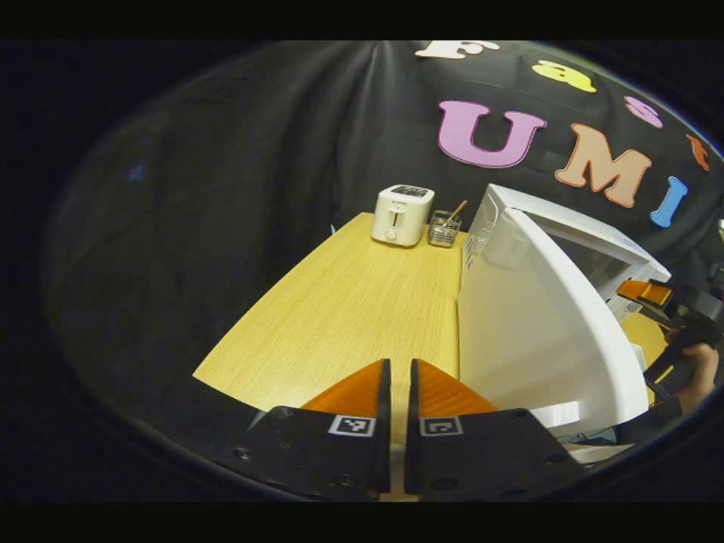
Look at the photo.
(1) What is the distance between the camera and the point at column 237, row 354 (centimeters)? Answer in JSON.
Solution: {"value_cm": 28.4}
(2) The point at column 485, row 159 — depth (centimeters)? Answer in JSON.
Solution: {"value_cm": 57.1}
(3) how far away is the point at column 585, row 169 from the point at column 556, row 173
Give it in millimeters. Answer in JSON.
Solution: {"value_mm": 108}
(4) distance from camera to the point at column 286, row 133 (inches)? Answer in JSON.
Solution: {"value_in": 18.6}
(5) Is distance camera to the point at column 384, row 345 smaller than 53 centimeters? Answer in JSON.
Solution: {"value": true}
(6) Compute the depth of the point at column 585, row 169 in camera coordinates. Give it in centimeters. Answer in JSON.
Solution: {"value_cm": 40.9}
